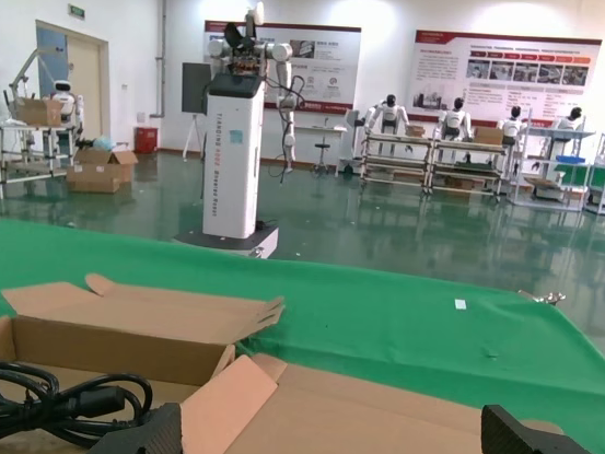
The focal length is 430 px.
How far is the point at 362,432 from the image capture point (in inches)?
15.15

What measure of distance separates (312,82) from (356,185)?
1792 mm

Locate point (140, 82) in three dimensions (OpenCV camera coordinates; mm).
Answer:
(-2530, -2256, 6692)

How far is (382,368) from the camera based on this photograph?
50.9 centimetres

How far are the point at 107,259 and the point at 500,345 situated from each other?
0.664 meters

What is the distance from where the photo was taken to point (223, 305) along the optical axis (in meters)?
0.626

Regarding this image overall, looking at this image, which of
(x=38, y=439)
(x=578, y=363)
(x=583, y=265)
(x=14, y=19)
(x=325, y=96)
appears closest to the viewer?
(x=38, y=439)

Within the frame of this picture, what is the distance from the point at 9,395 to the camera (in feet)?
1.308

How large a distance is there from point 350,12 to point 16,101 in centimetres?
451.8

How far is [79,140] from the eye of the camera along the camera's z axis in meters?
5.116

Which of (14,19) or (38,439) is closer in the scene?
(38,439)

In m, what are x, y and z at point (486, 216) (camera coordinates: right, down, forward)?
(2.107, -0.124, 4.924)

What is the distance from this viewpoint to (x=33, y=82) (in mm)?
5095

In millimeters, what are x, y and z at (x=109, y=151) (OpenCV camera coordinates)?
(-2230, -874, 4944)

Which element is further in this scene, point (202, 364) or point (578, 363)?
point (578, 363)

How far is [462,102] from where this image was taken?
20.593ft

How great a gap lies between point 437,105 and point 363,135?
1162mm

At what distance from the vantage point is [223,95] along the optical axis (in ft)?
7.871

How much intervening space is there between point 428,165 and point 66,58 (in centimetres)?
499.0

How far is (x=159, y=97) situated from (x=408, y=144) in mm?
4105

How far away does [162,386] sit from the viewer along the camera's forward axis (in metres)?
0.438

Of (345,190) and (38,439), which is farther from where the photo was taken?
(345,190)

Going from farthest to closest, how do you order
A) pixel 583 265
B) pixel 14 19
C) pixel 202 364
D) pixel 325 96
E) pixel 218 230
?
pixel 325 96 > pixel 14 19 > pixel 583 265 > pixel 218 230 > pixel 202 364
